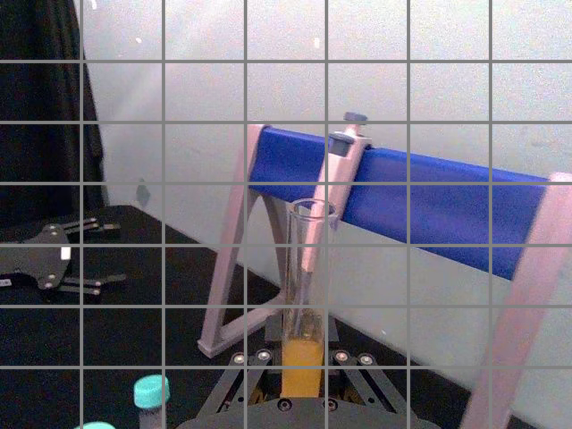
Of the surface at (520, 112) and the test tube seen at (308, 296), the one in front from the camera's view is the test tube seen at (308, 296).
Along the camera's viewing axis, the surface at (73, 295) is 0.34 m out.
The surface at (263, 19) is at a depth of 0.47 m.
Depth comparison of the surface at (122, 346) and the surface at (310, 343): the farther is the surface at (122, 346).
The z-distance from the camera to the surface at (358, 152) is 0.28 m.
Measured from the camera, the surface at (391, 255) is 0.43 m away.
